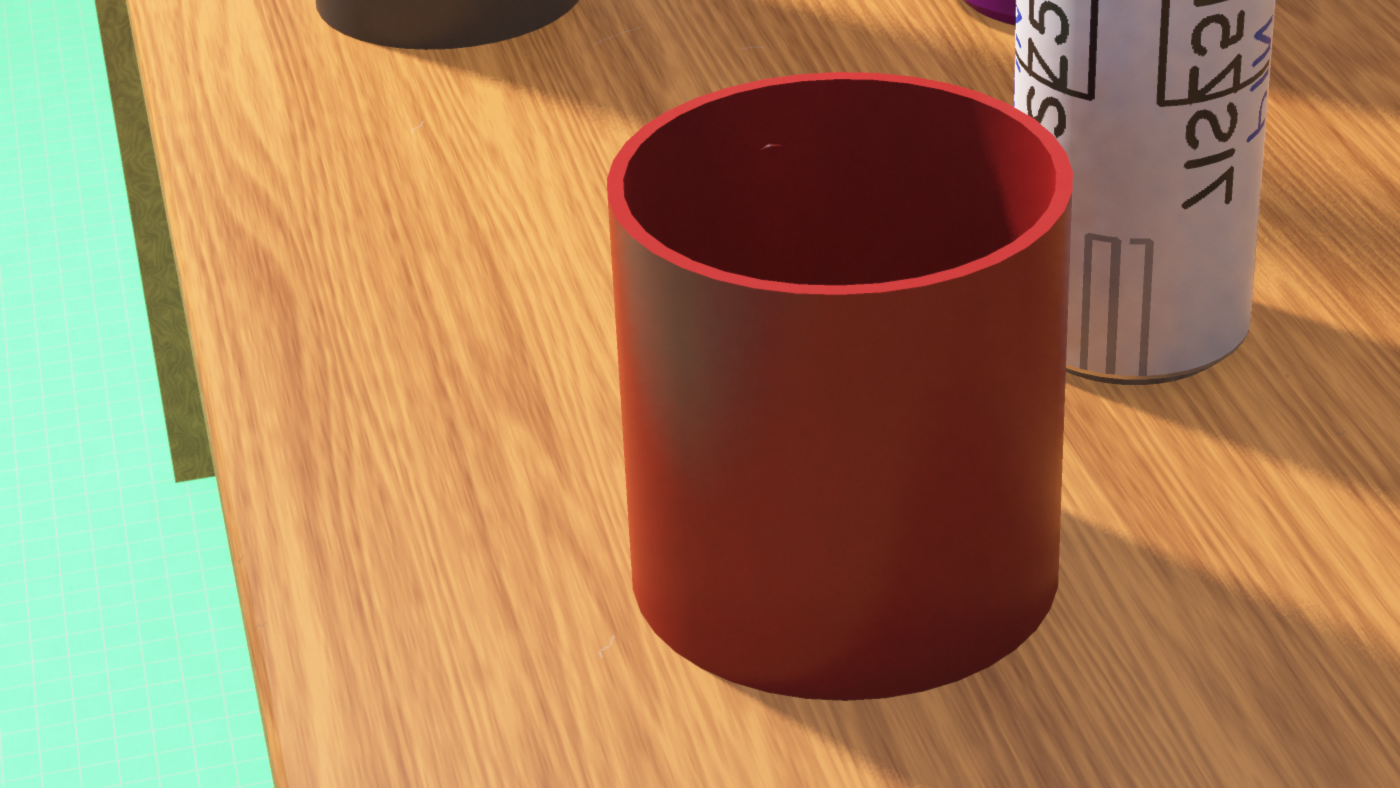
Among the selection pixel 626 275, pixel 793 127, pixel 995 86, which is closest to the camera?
pixel 626 275

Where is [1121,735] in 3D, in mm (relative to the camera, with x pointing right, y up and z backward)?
(77, -62, -518)

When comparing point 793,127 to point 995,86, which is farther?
point 995,86

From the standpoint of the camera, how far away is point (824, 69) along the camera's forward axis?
0.752m

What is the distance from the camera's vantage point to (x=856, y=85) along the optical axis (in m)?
0.551

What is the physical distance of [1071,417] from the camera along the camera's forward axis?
607mm

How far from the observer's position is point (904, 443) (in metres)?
0.500

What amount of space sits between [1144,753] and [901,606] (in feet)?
0.167

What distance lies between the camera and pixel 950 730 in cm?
52.1

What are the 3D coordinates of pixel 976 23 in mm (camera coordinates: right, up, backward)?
(75, 100, -772)

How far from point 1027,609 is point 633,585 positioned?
0.078 meters

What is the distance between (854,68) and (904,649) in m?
0.263

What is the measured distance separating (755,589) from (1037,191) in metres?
0.092

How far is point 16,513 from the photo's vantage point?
1742mm

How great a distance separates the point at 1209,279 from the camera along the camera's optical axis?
602 millimetres

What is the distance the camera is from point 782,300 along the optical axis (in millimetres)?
485

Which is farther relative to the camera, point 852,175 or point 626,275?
point 852,175

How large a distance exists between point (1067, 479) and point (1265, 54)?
0.316 ft

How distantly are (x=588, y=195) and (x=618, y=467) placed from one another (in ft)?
0.394

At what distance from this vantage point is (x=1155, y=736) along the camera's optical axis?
51.7 centimetres

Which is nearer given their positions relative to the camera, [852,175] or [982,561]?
[982,561]

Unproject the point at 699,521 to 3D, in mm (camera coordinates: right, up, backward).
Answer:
(0, -23, -520)

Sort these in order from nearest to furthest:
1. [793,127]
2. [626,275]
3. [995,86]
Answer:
[626,275]
[793,127]
[995,86]
